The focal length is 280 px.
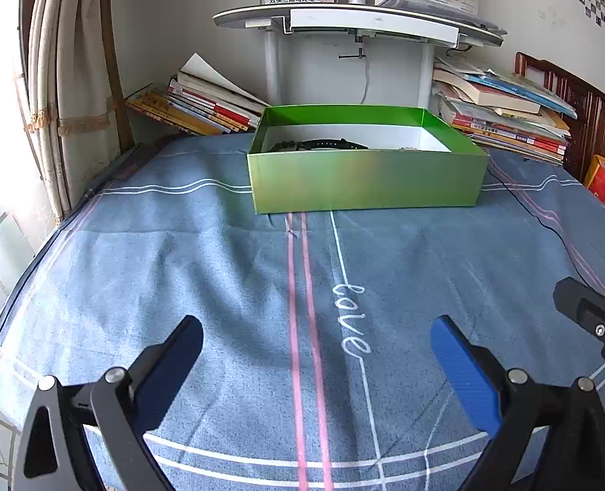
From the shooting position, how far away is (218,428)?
14.3 cm

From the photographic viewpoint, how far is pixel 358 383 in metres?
0.17

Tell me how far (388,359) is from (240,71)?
65.7 centimetres

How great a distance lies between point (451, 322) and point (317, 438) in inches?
4.22

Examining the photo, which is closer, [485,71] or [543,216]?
[543,216]

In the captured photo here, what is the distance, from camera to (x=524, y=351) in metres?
0.16

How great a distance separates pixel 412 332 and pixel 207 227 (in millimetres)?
226

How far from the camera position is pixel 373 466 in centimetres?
12.1

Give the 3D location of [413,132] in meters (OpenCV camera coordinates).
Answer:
(0.192, -0.197, 0.436)

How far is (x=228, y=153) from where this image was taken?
1.470 ft

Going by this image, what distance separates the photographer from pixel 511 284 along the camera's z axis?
0.21 m

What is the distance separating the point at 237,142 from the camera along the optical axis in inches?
18.77

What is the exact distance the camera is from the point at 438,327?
10.2cm

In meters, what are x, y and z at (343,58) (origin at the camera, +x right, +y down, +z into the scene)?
(0.091, -0.437, 0.547)

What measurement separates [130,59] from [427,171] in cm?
60.8

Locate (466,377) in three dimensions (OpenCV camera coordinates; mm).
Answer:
(53, 44, 73)

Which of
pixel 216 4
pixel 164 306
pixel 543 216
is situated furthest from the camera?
pixel 216 4

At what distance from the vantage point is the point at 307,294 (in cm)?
22.4

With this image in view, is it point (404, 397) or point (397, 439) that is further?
point (404, 397)

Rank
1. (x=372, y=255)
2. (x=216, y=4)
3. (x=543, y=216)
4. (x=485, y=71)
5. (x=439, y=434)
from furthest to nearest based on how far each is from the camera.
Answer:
(x=216, y=4) → (x=485, y=71) → (x=543, y=216) → (x=372, y=255) → (x=439, y=434)

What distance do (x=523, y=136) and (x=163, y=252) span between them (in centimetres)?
66.3

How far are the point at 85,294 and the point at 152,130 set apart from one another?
1.477 ft

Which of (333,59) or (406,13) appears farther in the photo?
(333,59)
